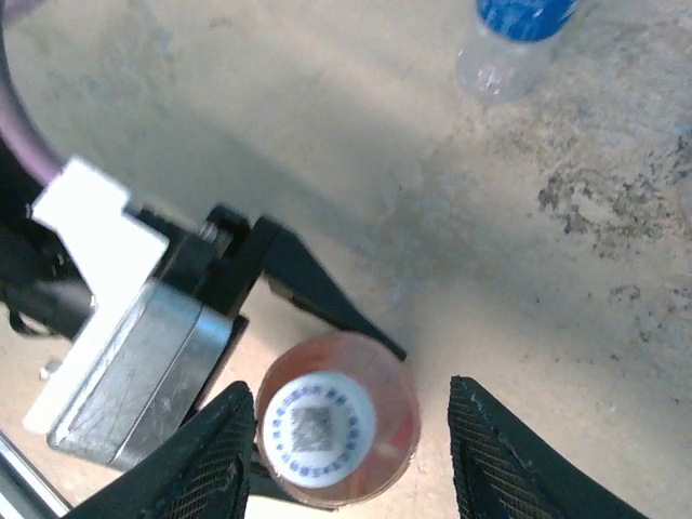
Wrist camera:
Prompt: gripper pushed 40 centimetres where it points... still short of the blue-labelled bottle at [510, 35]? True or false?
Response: false

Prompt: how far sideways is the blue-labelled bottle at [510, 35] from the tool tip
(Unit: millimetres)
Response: 102 millimetres right

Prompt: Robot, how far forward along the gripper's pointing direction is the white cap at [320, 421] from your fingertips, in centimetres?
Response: 1.1 centimetres

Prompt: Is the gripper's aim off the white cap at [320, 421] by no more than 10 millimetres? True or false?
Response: false

